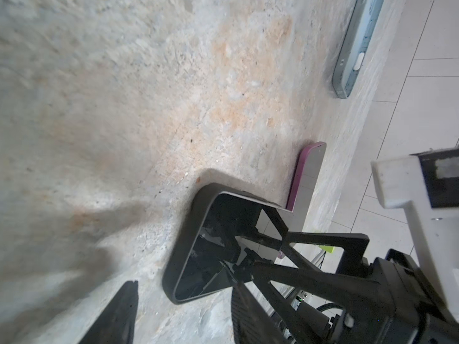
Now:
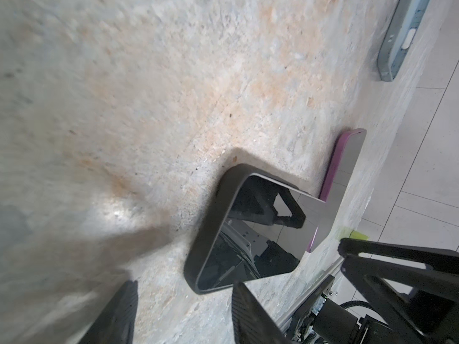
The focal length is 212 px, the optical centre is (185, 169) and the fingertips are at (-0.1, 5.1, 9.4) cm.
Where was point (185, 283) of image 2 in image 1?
[160, 297]
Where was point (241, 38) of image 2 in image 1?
[197, 72]
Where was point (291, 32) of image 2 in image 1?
[246, 64]
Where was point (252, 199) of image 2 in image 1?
[223, 215]
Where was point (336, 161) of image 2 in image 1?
[299, 172]
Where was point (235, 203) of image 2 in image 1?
[206, 220]
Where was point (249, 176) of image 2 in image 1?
[219, 195]
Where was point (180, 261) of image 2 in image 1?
[148, 280]
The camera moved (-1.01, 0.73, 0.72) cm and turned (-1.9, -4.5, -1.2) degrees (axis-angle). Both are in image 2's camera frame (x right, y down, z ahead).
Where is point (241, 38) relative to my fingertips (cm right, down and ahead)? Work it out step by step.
In image 1: (197, 72)
Lens distortion: small
Corrected for the turn = (197, 72) rotated by (1.9, 4.5, 1.2) degrees = (216, 63)
Disparity in x = 216 - 241 = -25 px
Pixels from centre = 216 - 185 = 31 px
Depth = (focal length × move right - pixels from centre × move ahead) / disparity = (212 × (-1.01) - 31 × 0.72) / (-25) = (-214.12 - 22.32) / (-25) = -236.44 / (-25) = 9.5 cm
Right of the camera ≈ 2.5 cm
Down from the camera ≈ -5.5 cm
Offset = (right, down, depth) - fingertips = (2.5, -5.5, 9.5) - (-0.1, 5.1, 9.4) = (2.6, -10.6, 0.1) cm
Would closing now pinch that exact spot? no
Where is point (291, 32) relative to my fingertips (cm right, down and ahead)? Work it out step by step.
In image 1: (246, 64)
Lens distortion: small
Corrected for the turn = (246, 64) rotated by (1.9, 4.5, 1.2) degrees = (268, 54)
Disparity in x = 268 - 291 = -23 px
Pixels from centre = 268 - 185 = 83 px
Depth = (focal length × move right - pixels from centre × move ahead) / disparity = (212 × (-1.01) - 83 × 0.72) / (-23) = (-214.12 - 59.76) / (-23) = -273.88 / (-23) = 11.9 cm
Right of the camera ≈ 5.9 cm
Down from the camera ≈ -7.2 cm
Offset = (right, down, depth) - fingertips = (5.9, -7.2, 11.9) - (-0.1, 5.1, 9.4) = (6.0, -12.3, 2.5) cm
Would closing now pinch that exact spot? no
